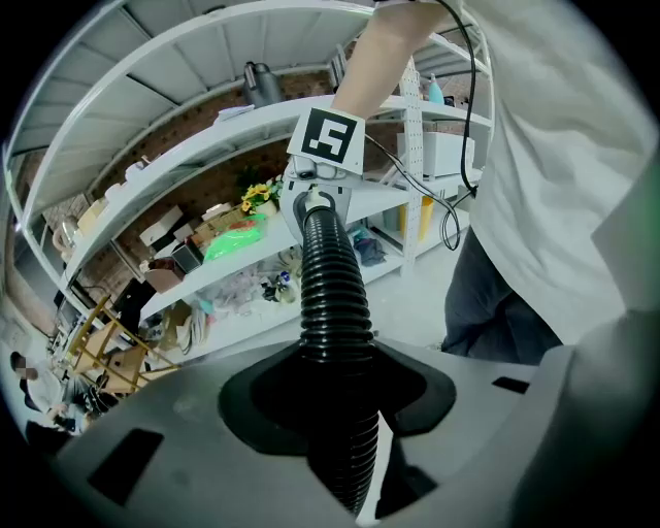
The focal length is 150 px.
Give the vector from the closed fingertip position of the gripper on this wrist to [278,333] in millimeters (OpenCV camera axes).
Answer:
(-361, 388, 817)

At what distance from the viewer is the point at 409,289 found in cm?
100.4

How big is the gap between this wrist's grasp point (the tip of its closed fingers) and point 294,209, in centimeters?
18.1

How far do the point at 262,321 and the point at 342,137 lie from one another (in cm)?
89.8

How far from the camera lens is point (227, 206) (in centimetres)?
80.4

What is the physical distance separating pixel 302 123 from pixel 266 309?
0.876m

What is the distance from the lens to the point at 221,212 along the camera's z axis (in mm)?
772

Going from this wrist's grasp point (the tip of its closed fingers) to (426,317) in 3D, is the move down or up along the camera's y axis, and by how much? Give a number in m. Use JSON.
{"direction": "down", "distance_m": 0.260}

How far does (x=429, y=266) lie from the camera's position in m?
1.111

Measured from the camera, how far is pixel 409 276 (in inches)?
42.28

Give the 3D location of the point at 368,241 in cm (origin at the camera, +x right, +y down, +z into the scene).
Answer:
(21.9, -14.7, 96.2)

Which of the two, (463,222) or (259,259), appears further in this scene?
(463,222)

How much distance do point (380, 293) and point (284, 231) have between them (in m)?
0.740

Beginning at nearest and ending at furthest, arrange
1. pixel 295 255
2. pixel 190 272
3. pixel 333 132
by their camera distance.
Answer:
pixel 333 132, pixel 190 272, pixel 295 255

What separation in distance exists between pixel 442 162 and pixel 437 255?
762 millimetres

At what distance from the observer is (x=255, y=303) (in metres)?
0.825

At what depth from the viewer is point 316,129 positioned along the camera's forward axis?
0.137m

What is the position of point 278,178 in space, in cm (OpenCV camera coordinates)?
(-26.5, -41.8, 67.7)

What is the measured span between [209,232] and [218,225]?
0.065 m

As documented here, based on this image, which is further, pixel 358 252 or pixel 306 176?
pixel 358 252

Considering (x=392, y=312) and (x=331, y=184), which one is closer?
(x=331, y=184)

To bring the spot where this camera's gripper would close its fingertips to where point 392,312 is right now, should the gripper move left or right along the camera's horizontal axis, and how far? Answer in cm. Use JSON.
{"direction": "right", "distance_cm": 35.2}

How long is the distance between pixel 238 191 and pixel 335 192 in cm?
101.2

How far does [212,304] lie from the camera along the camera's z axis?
84.8cm

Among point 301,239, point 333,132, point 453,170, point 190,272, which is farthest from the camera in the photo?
point 453,170

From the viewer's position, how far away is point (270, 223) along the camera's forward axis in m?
0.695

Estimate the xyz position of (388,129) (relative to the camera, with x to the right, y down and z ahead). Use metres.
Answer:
(0.449, -1.123, 1.009)
